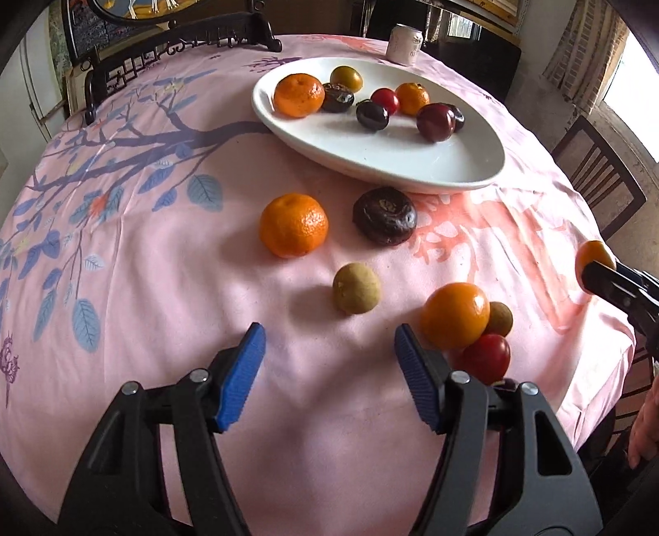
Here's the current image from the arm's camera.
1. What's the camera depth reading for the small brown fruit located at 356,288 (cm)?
It's about 12 cm away.
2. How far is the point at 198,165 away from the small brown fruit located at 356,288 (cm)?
16 cm or so.
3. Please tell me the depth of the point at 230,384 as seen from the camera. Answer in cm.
7 cm from the camera.
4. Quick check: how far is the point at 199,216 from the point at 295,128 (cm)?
Roughly 11 cm in a straight line.
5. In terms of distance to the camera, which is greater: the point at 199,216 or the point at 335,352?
That would be the point at 199,216.
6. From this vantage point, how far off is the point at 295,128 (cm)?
That's 20 cm.
